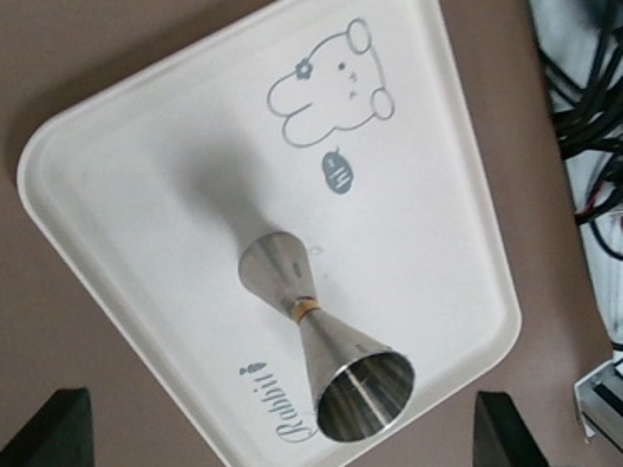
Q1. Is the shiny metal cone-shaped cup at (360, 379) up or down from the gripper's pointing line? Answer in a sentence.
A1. In the gripper's frame, pointing straight at the shiny metal cone-shaped cup at (360, 379) requires the gripper to move down.

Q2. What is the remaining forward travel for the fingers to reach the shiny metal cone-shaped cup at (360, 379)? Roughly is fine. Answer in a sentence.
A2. In the gripper's forward direction, the gap from the tips to the shiny metal cone-shaped cup at (360, 379) measures 10 centimetres.

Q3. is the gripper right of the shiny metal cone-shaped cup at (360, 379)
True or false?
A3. false

